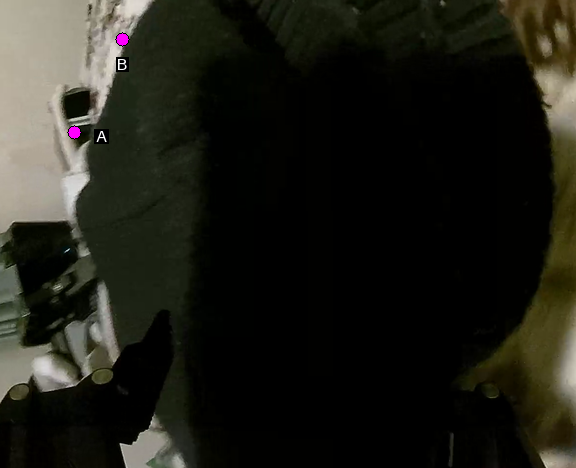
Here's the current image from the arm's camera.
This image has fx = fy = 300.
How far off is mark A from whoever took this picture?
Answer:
approximately 77.8 cm
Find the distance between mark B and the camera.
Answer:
approximately 37.5 cm
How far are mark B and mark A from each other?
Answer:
approximately 59.1 cm
